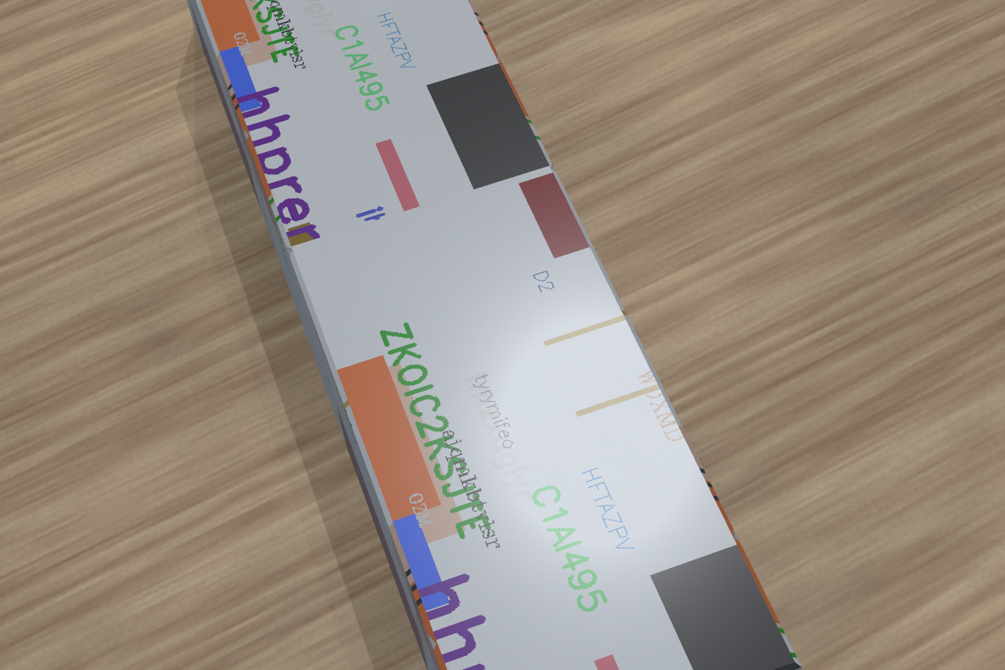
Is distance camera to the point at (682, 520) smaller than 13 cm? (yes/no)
no
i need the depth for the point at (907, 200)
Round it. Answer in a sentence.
The distance between the lens and the point at (907, 200) is 34 cm.
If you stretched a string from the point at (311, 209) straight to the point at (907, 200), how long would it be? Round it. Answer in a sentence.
The direct distance between the point at (311, 209) and the point at (907, 200) works out to 12 cm.
